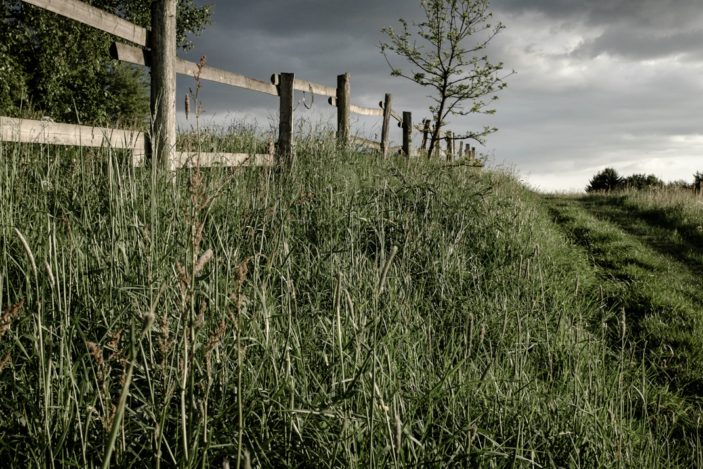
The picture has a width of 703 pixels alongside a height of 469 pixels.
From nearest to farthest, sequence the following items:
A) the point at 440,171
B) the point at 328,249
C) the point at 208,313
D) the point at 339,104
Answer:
1. the point at 208,313
2. the point at 328,249
3. the point at 440,171
4. the point at 339,104

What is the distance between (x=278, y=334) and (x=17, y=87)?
1512cm

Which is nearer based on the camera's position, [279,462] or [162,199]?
[279,462]

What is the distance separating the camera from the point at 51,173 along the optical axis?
342cm

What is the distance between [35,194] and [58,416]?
89.0 inches

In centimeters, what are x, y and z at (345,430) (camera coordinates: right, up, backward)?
(-2, -53, -145)

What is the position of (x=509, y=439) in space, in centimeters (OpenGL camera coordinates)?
(55, -71, -188)

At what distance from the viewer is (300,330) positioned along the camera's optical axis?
7.50 feet

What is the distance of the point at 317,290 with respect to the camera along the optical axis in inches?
119

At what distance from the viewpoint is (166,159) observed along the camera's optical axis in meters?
4.87

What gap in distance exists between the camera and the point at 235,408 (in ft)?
5.39

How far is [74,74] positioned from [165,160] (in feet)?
45.7

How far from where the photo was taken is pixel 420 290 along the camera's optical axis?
338 centimetres

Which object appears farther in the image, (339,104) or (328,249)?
(339,104)

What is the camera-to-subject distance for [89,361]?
197 cm

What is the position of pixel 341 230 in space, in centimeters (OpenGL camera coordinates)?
(-8, 3, -423)

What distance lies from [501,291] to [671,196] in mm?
13967

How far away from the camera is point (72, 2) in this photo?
478 centimetres

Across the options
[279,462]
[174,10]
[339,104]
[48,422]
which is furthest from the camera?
[339,104]

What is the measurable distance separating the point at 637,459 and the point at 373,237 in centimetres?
274

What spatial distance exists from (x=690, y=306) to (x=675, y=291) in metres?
0.79

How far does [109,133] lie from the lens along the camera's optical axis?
403 centimetres

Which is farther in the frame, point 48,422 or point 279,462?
point 279,462
